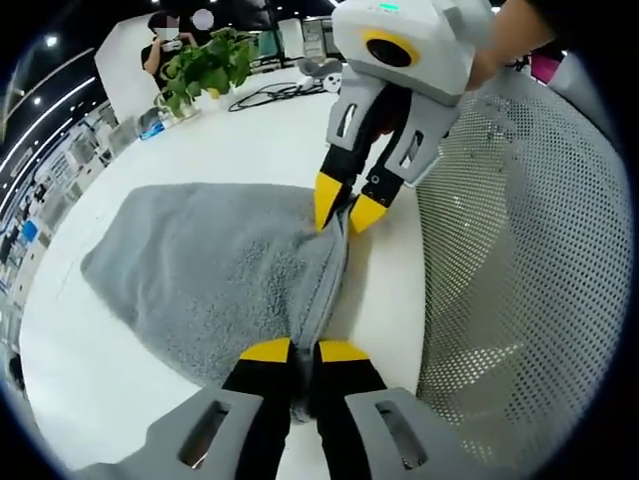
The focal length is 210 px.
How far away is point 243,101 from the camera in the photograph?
22.32 inches

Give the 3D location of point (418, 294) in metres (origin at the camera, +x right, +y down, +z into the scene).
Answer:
(0.076, 0.037, 0.138)

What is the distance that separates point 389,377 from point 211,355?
113mm

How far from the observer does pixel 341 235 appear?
0.155 metres

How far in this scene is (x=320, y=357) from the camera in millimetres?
88

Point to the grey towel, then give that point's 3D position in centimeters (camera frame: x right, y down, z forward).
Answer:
[210, 270], at (-8.0, 2.1, 14.9)

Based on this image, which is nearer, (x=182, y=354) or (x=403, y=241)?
(x=182, y=354)

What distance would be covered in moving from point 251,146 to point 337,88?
0.349 meters

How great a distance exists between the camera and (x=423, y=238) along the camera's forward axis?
169 millimetres

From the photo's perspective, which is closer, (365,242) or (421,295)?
(421,295)

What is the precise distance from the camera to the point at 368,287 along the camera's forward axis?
0.146 meters

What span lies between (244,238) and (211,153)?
256 mm

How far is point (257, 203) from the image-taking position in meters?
0.190

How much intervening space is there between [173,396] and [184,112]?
32.89 inches

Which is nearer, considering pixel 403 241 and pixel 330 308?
pixel 330 308

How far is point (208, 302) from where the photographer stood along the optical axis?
0.435 ft

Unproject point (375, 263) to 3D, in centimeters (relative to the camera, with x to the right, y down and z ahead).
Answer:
(4.7, 1.5, 15.8)

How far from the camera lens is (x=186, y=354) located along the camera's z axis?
0.108 metres
